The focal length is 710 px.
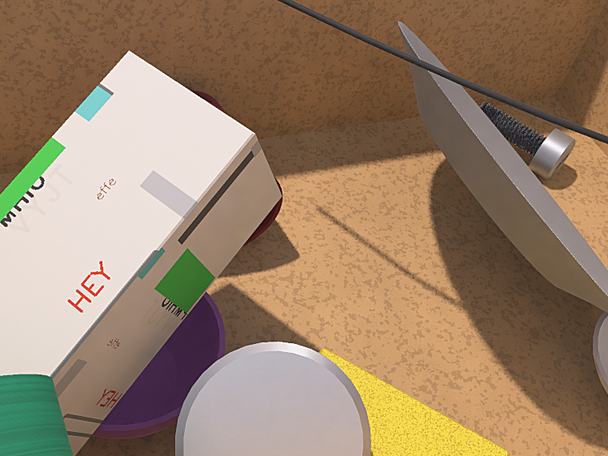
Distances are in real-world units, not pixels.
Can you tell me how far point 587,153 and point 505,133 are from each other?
0.087m

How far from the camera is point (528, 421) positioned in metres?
0.425

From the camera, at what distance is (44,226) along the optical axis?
0.943 ft

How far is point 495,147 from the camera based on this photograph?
0.533 meters

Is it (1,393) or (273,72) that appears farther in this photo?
(273,72)

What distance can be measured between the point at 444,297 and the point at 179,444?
23.3 cm

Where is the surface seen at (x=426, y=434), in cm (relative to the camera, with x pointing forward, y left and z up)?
(36.3, -6.3, -10.5)

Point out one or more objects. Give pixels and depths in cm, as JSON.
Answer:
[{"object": "plate", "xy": [502, 188], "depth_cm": 34.4}, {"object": "bolt", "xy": [532, 142], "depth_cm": 56.8}]

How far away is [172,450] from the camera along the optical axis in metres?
0.375

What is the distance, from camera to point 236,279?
17.99 inches

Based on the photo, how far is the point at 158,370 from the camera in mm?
400

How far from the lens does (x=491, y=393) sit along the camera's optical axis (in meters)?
0.434

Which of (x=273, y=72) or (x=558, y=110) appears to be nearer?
(x=273, y=72)

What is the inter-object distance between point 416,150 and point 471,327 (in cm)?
16.9

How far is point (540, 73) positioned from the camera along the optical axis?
2.044 feet

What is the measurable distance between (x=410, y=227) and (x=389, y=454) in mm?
201

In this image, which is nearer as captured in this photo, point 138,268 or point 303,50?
point 138,268

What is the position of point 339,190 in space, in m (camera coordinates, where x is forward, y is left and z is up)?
(0.528, -0.026, 0.028)
